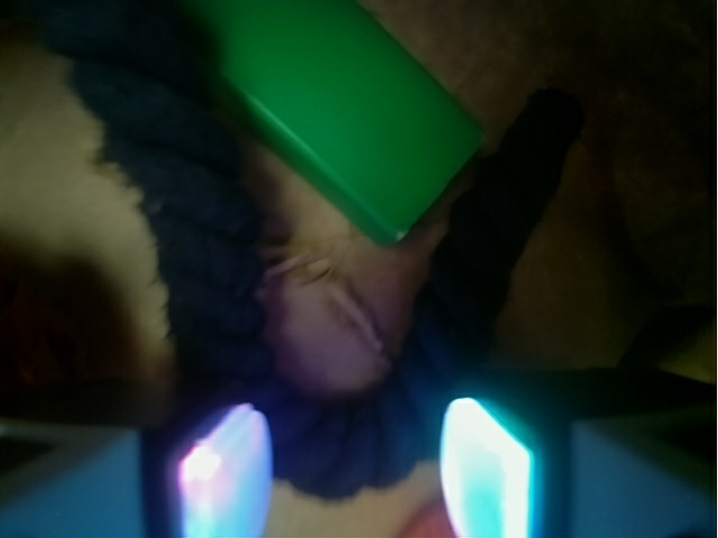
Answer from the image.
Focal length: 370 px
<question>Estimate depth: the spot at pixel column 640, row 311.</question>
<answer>The camera is 0.089 m from the spot at pixel column 640, row 311.</answer>
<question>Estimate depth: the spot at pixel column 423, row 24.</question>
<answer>The camera is 0.077 m from the spot at pixel column 423, row 24.</answer>
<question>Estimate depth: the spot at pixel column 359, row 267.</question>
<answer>The camera is 0.082 m from the spot at pixel column 359, row 267.</answer>
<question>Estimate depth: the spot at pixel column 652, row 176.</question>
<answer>The camera is 0.072 m from the spot at pixel column 652, row 176.</answer>
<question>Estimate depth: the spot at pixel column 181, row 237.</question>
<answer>The camera is 0.068 m from the spot at pixel column 181, row 237.</answer>
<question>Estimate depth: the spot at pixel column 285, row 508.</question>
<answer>The camera is 0.082 m from the spot at pixel column 285, row 508.</answer>
